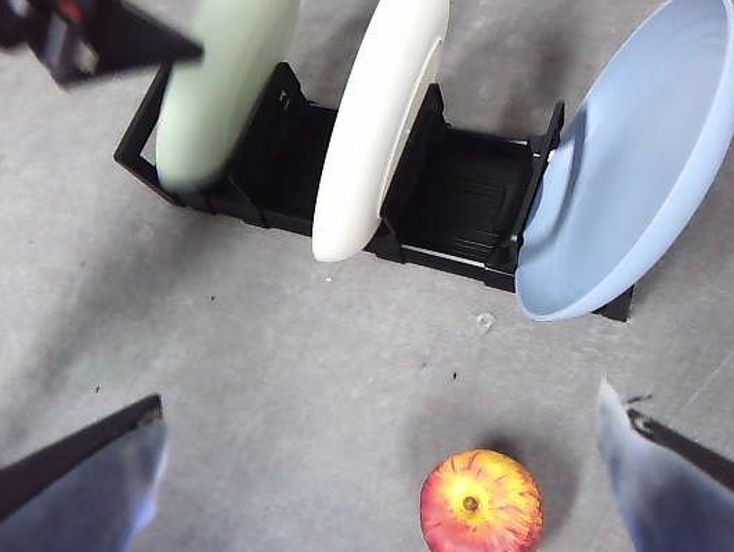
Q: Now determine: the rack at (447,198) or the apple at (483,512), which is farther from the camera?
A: The rack
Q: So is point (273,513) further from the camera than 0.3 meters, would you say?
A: Yes
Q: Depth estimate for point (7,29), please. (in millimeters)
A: 334 millimeters
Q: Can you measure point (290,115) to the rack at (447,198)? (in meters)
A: 0.154 meters
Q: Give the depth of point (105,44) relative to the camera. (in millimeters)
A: 351 millimeters
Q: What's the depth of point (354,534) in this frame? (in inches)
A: 16.5 inches
